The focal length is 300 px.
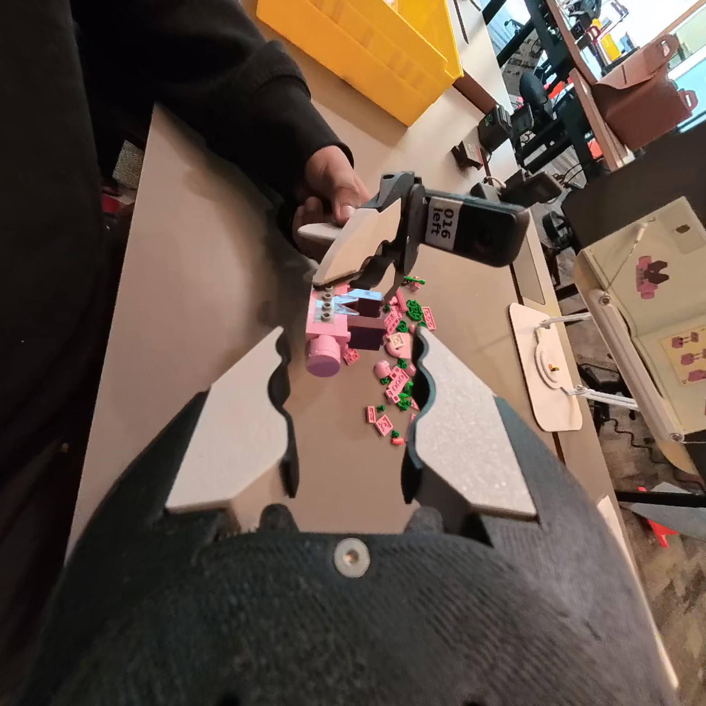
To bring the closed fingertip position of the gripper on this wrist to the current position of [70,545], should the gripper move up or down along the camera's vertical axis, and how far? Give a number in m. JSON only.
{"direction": "down", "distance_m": 0.121}

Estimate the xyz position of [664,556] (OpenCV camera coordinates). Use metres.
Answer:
(2.318, 1.519, 2.206)

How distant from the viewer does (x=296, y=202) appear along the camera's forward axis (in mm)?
283

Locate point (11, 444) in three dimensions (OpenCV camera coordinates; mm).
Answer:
(-193, 52, 167)

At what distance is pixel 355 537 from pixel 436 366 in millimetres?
65

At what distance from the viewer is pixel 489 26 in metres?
3.792

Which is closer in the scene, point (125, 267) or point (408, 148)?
point (125, 267)

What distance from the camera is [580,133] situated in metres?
1.720

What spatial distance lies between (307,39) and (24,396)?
51.7 cm

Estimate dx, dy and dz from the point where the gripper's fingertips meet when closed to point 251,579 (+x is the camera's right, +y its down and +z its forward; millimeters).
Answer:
(-16, 51, -105)

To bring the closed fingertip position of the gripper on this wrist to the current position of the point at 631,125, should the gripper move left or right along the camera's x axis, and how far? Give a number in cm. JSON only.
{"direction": "right", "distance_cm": 163.5}

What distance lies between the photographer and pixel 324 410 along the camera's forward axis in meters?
0.274

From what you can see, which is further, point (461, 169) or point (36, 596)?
point (461, 169)

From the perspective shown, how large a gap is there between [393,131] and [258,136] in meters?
0.318

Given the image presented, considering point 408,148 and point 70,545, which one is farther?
point 408,148

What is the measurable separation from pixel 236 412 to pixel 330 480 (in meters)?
0.198

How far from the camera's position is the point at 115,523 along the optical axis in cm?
5.8

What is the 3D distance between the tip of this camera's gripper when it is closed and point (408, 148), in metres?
0.482

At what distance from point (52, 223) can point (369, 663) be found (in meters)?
0.247

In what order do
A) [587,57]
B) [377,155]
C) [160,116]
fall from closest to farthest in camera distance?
[160,116], [377,155], [587,57]

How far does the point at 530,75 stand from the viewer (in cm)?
235.1

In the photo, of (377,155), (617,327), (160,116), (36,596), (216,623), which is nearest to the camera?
(216,623)

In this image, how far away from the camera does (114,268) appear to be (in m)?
0.223

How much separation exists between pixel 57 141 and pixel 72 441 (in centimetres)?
17.4

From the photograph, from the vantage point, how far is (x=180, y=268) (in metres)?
0.241

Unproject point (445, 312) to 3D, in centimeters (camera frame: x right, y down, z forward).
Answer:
(13.1, -5.8, 42.1)

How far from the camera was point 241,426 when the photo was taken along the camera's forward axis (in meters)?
0.079
